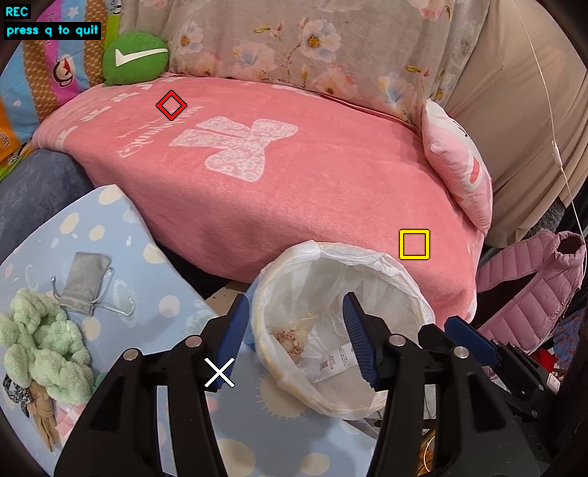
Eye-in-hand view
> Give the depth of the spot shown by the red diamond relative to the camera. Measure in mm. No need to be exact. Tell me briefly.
The spot shown by the red diamond sits about 520 millimetres away.
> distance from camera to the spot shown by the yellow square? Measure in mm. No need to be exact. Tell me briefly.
That's 357 millimetres.
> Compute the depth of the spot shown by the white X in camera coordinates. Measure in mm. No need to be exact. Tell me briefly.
70 millimetres, roughly.
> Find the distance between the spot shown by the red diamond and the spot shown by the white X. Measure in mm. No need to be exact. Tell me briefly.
About 724 millimetres apart.
